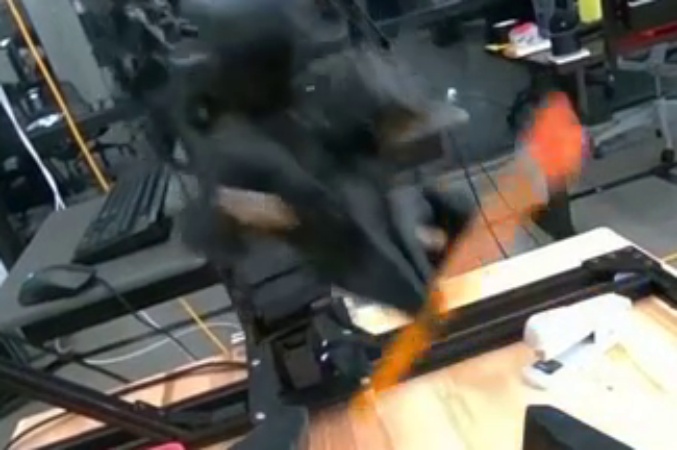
width (the white stapler): 5.4 cm.
